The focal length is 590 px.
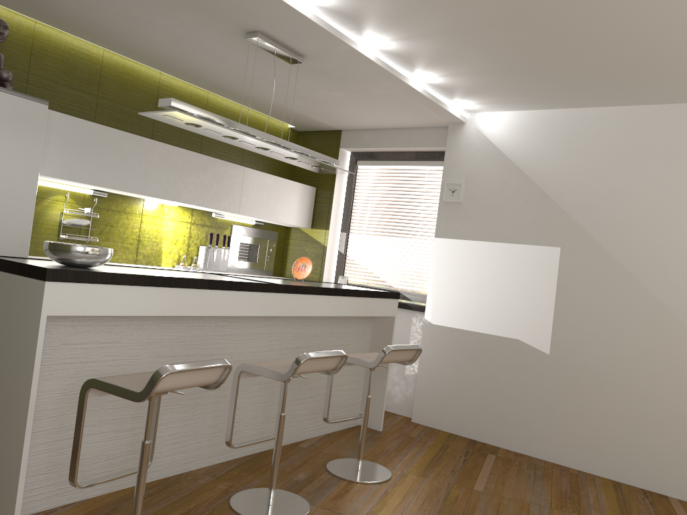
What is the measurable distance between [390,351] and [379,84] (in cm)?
205

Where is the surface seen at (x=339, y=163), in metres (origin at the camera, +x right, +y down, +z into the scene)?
(-0.03, -0.71, 4.49)

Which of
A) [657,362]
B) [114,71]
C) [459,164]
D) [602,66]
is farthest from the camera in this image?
[459,164]

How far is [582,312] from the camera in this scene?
4518 mm

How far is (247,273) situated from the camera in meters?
5.96

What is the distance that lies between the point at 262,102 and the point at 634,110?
3073mm

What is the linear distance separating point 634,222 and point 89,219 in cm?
407

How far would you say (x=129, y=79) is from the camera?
4692mm

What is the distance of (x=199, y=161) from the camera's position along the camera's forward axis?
4.92m

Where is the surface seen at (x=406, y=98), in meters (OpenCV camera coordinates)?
(0.49, -1.26, 4.69)

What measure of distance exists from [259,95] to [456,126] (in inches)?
68.6

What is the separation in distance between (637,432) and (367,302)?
6.98 feet

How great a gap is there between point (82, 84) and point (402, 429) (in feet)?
12.1

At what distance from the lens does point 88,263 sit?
111 inches

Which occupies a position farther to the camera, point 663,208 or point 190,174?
point 190,174

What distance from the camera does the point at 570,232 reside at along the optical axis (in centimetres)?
462

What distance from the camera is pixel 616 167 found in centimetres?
447

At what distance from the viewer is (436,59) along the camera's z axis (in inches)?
158

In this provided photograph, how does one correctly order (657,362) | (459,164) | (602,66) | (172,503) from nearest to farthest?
(172,503)
(602,66)
(657,362)
(459,164)

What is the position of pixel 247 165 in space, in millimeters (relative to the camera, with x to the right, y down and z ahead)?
(-943, -897, 5829)

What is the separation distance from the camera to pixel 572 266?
4589mm

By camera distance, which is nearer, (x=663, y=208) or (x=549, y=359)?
(x=663, y=208)

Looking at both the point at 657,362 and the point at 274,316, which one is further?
the point at 657,362
